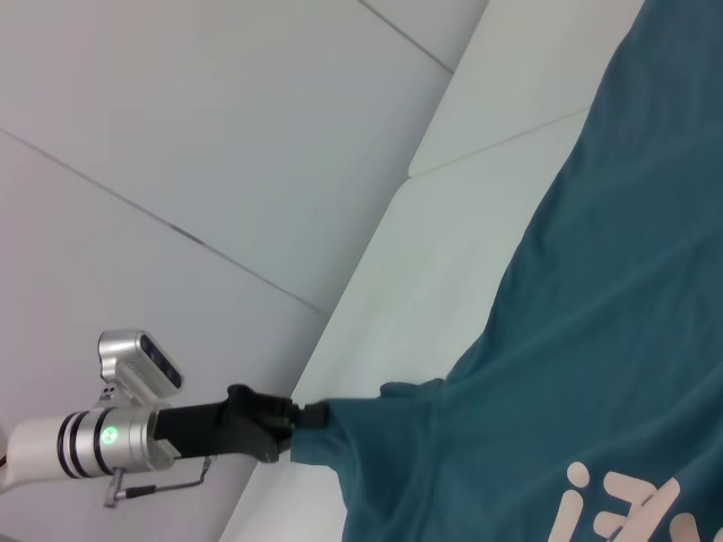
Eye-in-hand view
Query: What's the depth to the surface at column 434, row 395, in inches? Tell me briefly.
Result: 21.1 inches or so.
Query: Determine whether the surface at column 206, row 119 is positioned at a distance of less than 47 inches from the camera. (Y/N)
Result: Y.
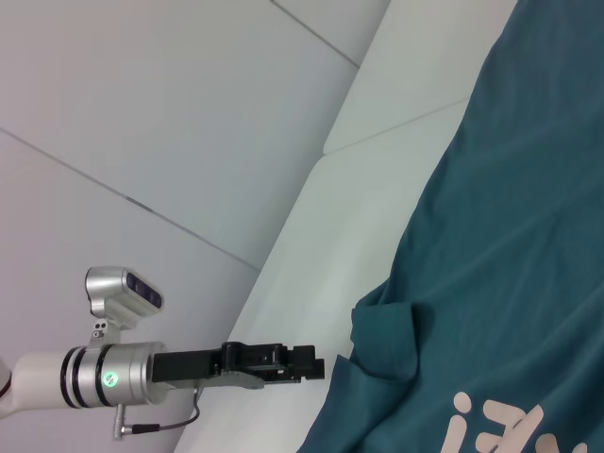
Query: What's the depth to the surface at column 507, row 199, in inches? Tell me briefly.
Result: 17.6 inches or so.
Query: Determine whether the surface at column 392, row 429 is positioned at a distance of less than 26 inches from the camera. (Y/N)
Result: Y.
